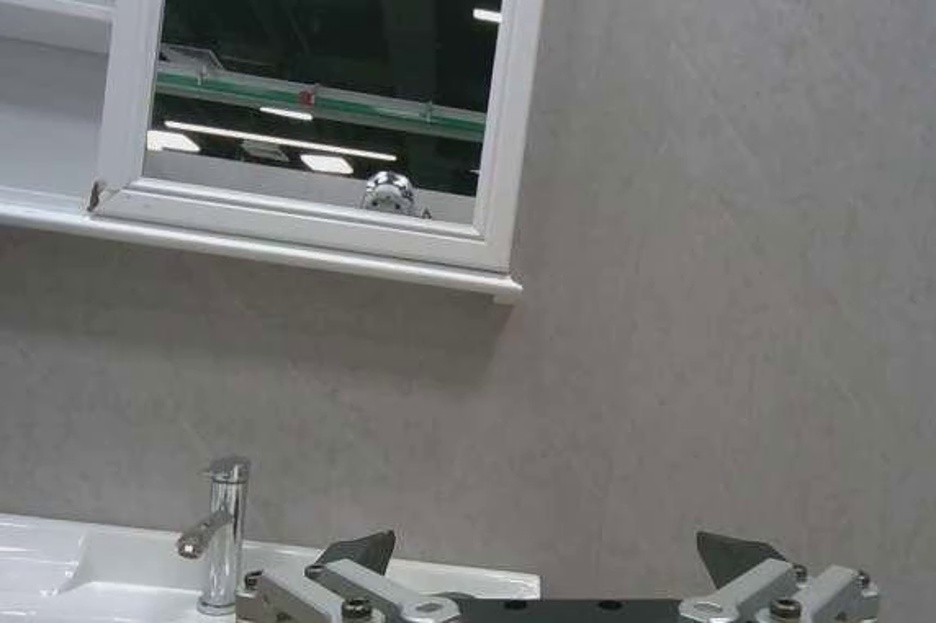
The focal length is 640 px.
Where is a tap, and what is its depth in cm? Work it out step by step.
Pixel: (216, 538)
Endpoints: (203, 612), (217, 460)
Size in the image = √((217 − 203)² + (612 − 460)²) = 153 px
Physical size ≈ 19.0 cm
Distance from the camera = focal length × physical size ÷ size in the image = 640 × 19.0 ÷ 153 = 79.5 cm
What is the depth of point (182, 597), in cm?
78.7
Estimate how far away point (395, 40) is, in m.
0.747
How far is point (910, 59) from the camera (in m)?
0.857
